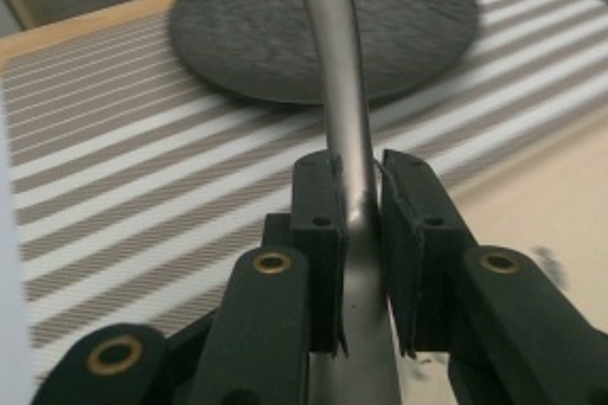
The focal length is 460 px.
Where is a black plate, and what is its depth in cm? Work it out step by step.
Location: (237, 22)
Opposite edges: (169, 21), (476, 21)
Span in pixels = 476 - 169 = 307 px
Real span: about 19.7 cm
Depth = focal length * real span / span in pixels = 460 * 19.7 / 307 = 29.5 cm
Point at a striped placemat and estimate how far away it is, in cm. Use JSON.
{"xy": [150, 160], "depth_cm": 25.0}
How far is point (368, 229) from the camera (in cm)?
9.8
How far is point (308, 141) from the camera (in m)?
0.26
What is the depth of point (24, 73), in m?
0.31
